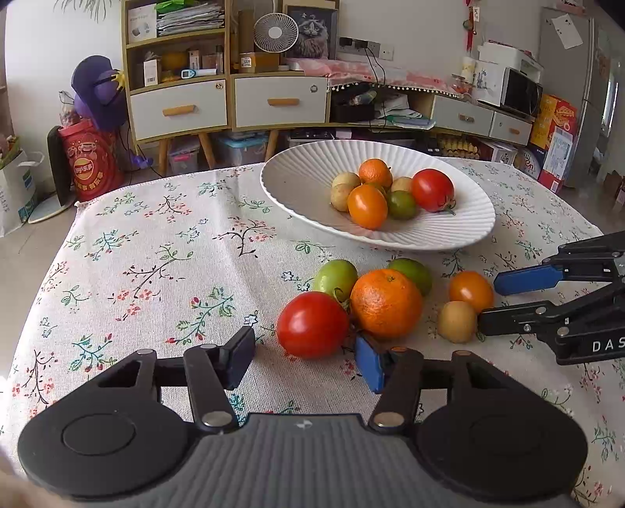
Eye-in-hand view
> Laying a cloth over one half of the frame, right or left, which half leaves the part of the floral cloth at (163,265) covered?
Left
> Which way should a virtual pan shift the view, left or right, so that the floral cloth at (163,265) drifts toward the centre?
Left
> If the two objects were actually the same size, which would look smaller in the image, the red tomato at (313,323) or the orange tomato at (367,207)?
The orange tomato
